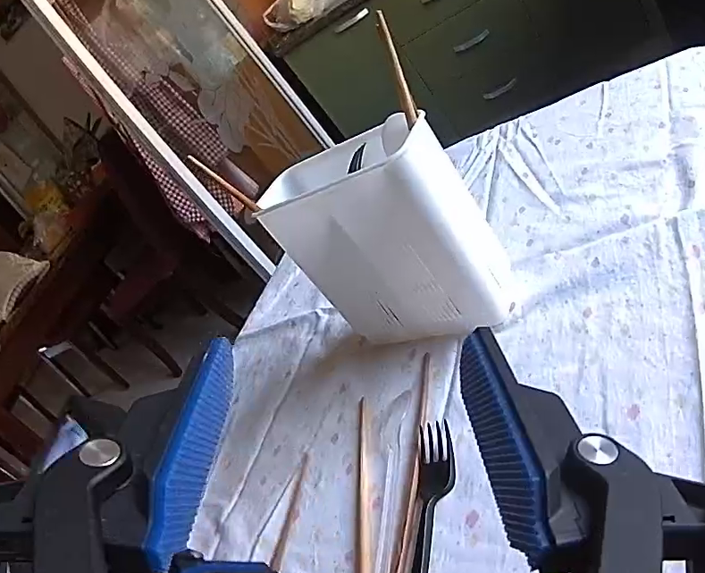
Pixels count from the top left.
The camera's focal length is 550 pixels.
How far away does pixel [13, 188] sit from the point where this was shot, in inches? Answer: Approx. 138.1in.
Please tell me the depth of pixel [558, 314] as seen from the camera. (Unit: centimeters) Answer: Approx. 37.4cm.
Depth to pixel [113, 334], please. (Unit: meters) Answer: Approx. 3.115m.
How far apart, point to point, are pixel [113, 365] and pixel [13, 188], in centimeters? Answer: Approx. 171.8cm.
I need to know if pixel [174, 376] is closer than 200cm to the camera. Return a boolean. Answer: False
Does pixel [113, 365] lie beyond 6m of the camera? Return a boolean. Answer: False
